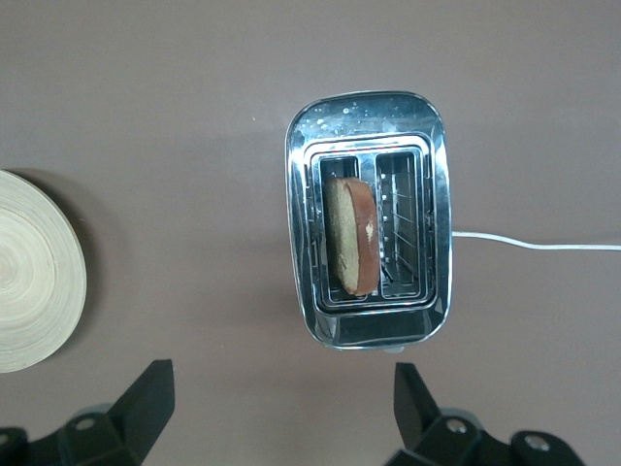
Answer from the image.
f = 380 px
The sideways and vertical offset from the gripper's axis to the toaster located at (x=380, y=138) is 0.075 m right and 0.126 m up.
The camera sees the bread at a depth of 0.312 m.
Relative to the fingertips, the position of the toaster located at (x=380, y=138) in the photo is higher.
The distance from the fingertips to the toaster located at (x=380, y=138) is 0.245 m.
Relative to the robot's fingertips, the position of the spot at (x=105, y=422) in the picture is lower.
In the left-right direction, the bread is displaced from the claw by 0.045 m right.
